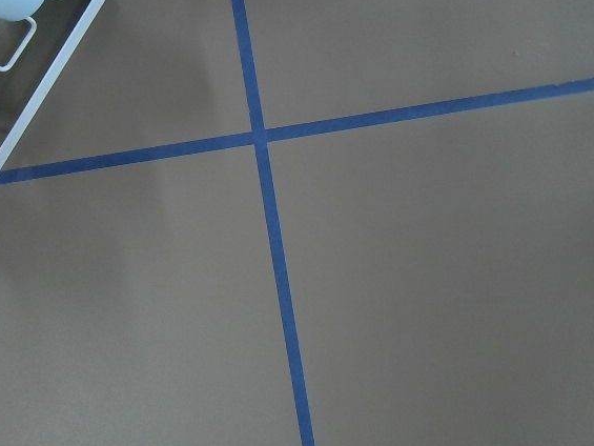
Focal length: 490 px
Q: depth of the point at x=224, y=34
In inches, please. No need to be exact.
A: 15 in from the camera.
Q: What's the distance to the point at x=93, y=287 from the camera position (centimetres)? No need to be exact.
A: It's roughly 38 cm from the lens.
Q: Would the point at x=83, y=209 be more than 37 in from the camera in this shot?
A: No
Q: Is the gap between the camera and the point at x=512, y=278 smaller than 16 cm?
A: No
